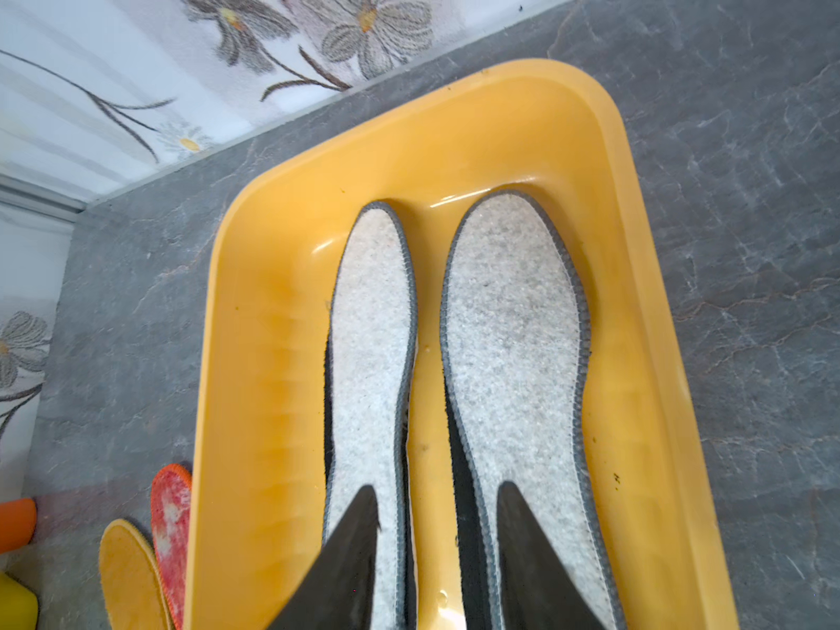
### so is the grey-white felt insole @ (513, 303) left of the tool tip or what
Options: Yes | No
No

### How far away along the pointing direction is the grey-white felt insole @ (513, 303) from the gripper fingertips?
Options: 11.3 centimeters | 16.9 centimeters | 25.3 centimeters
11.3 centimeters

